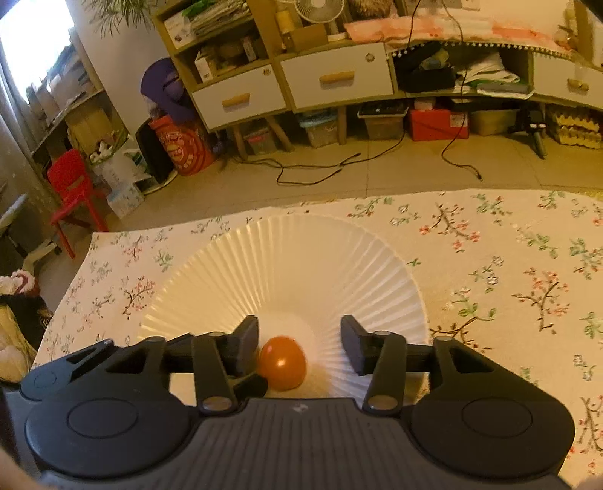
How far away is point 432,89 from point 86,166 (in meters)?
1.755

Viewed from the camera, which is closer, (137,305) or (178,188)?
(137,305)

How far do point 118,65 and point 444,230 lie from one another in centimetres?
176.9

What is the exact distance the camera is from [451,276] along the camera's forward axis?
0.191 meters

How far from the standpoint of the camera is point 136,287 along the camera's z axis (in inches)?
11.81

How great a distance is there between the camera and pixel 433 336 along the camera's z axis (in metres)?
0.167

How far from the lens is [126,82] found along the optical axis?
1.147 metres

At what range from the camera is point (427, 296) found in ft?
0.619

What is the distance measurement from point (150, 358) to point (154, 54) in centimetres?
157.6

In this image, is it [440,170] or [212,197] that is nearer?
[440,170]

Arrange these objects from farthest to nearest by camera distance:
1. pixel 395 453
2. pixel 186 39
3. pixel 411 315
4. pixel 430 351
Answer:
1. pixel 186 39
2. pixel 411 315
3. pixel 430 351
4. pixel 395 453

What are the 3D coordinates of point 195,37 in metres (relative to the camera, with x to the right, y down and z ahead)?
(-0.388, -0.824, 0.758)

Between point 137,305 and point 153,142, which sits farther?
point 153,142

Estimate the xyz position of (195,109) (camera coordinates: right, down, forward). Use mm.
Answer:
(-463, -659, 1073)

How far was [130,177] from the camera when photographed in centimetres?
133.9

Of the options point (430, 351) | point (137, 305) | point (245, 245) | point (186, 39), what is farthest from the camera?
point (186, 39)

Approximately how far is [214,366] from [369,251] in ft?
0.456

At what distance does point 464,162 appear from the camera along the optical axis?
77.6 cm

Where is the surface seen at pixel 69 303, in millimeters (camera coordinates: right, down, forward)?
(-377, 77, 341)

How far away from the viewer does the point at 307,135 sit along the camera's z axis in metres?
1.055

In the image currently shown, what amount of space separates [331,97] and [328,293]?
35.33 inches

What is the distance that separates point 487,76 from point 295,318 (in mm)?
1016

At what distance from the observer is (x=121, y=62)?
1038 millimetres
